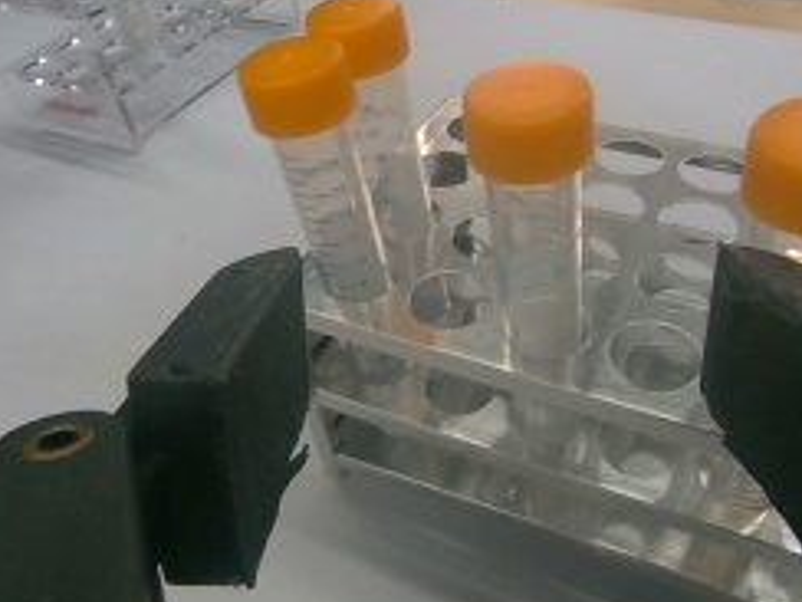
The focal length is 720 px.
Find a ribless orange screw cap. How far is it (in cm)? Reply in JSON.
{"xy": [294, 74], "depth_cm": 12.7}
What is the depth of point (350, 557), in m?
0.199
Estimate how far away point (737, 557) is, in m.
0.171
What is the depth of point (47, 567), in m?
0.054
